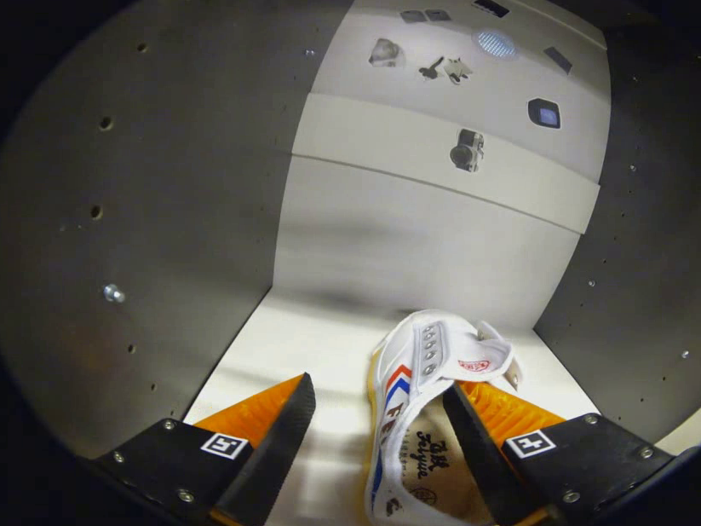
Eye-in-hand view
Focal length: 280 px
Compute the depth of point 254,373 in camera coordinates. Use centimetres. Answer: 18.0
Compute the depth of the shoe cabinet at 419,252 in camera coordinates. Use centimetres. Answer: 27.3
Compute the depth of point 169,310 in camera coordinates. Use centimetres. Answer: 11.8
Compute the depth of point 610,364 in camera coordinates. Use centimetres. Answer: 15.8
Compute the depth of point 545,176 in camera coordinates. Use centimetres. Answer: 22.6
